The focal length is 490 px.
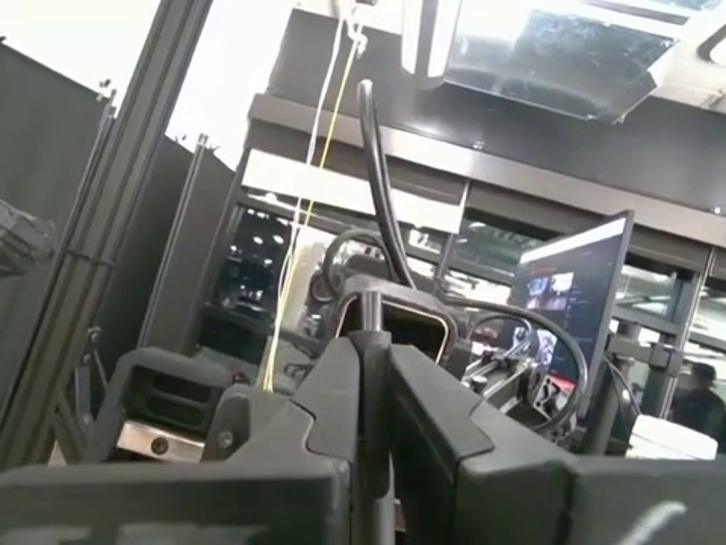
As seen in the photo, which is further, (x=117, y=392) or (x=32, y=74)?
(x=32, y=74)

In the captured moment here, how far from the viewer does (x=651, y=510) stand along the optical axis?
0.037m

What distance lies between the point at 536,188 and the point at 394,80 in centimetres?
128.0

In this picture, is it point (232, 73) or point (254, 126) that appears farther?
point (254, 126)

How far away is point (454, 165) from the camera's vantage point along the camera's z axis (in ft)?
11.478

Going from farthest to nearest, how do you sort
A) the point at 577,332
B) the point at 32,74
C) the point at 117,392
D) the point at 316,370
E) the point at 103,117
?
the point at 103,117 > the point at 32,74 > the point at 577,332 > the point at 117,392 > the point at 316,370

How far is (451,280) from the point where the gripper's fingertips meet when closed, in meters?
3.543

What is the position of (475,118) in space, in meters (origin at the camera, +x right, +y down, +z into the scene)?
(0.785, -1.081, 3.506)

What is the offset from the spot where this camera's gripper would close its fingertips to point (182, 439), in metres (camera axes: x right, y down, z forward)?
(-0.062, 0.036, 0.047)

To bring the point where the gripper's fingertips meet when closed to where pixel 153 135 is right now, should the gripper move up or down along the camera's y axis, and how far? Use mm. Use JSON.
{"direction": "up", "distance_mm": 144}

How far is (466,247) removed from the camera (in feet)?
11.838

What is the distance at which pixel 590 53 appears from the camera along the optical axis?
8.454 ft

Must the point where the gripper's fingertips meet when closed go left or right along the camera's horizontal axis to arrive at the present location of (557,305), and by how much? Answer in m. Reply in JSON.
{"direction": "right", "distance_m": 0.359}

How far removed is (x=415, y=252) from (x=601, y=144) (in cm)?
141.7

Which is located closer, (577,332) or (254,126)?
(577,332)

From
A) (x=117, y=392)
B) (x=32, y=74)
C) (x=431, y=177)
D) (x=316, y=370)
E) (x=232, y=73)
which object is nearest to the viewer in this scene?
(x=316, y=370)

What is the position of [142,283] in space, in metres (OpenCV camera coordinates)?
(-1.128, 0.058, 2.431)

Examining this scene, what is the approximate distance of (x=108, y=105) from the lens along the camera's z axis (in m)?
2.145

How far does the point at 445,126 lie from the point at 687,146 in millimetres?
1548

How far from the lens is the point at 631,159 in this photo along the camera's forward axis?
3.329 metres

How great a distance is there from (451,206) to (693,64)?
5.293 feet

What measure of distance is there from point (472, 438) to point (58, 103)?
242.4 centimetres

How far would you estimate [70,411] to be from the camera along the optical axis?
40.5cm

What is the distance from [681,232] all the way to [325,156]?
2410 mm

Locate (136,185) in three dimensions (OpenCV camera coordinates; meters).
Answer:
(-0.206, -0.079, 0.431)

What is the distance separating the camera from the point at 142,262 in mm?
2412

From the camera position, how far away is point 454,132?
3516mm
